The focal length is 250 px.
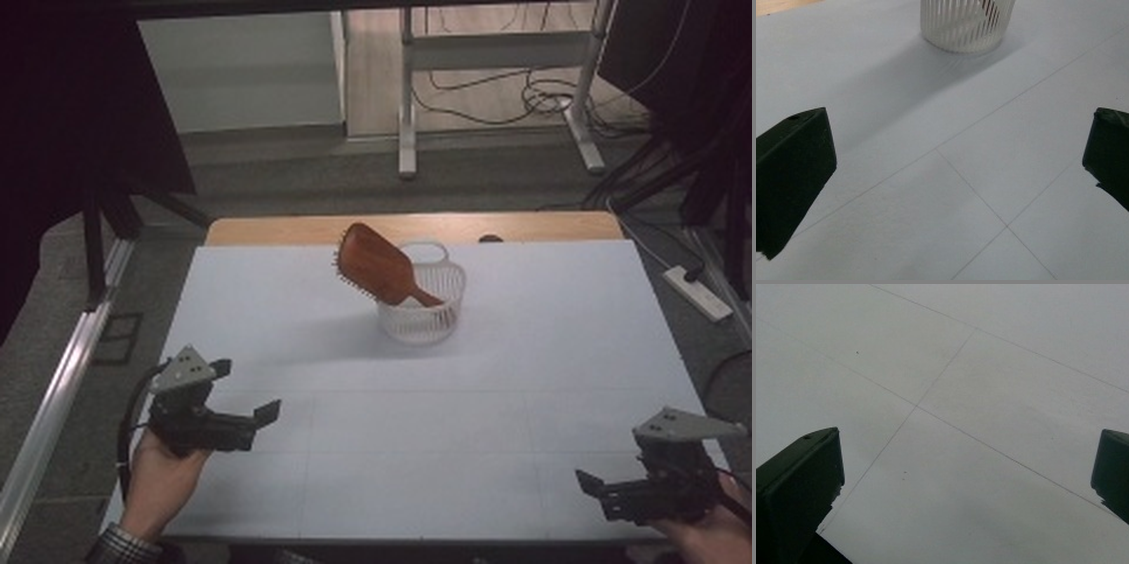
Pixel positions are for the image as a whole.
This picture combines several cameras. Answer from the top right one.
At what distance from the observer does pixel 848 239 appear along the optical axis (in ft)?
0.609

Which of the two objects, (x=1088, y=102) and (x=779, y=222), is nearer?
(x=779, y=222)

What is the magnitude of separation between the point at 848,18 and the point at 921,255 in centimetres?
32.6

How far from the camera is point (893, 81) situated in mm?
288

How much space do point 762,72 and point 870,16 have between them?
16.3cm

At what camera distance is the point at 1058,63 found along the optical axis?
1.116ft

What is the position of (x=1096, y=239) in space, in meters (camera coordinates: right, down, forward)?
(0.126, 0.081, 0.205)

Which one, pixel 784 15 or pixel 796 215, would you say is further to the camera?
pixel 784 15

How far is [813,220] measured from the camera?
19.1cm

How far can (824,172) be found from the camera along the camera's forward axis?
0.081 meters

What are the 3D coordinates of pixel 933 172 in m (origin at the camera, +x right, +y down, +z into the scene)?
(-0.008, 0.029, 0.226)

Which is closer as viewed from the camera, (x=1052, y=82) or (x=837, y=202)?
(x=837, y=202)

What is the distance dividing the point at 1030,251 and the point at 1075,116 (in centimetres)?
16.8

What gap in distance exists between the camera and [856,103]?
10.36 inches

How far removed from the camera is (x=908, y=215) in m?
0.201

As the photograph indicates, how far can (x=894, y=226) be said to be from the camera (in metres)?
0.195

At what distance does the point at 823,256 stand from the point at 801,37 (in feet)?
0.881
